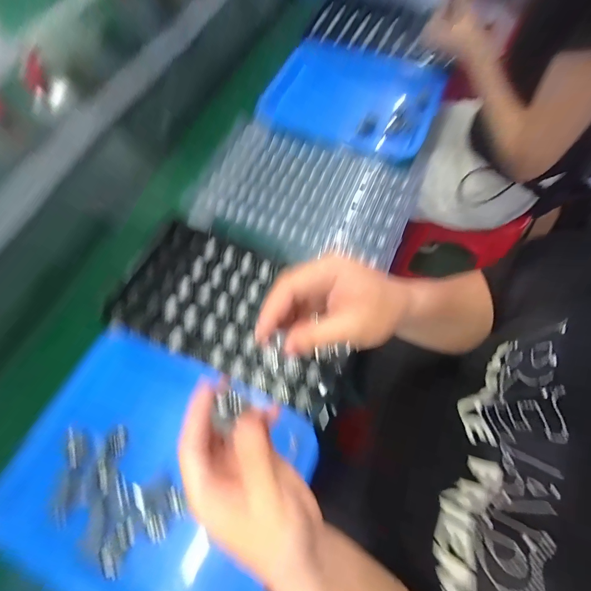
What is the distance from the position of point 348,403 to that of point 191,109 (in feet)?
5.077

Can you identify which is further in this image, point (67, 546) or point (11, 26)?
point (11, 26)

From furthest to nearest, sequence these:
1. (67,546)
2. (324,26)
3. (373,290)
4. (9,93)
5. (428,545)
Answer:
1. (9,93)
2. (324,26)
3. (428,545)
4. (67,546)
5. (373,290)

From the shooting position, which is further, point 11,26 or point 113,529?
point 11,26

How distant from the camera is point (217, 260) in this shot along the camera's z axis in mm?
494

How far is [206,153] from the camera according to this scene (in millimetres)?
1758

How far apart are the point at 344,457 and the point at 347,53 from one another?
3.136ft

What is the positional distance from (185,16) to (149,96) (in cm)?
36.8

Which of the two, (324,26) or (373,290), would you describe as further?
(324,26)

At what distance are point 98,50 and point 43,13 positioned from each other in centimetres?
17.8

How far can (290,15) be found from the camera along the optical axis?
0.980 m

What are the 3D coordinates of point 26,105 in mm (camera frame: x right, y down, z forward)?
(-743, -525, 858)

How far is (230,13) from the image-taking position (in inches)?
43.05

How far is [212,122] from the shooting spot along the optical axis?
1.585 meters

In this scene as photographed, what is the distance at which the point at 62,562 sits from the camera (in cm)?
34.1

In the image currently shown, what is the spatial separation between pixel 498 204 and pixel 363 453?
25.78 inches

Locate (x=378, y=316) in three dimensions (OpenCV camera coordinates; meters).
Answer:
(0.068, 0.017, 0.255)

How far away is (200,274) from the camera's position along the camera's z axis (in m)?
0.482

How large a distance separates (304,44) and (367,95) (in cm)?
22.2

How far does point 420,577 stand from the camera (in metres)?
0.587

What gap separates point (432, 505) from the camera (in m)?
0.643

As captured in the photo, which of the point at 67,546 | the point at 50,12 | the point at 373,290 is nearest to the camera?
the point at 373,290

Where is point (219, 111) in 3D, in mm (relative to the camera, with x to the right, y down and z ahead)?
(-374, -905, 1528)
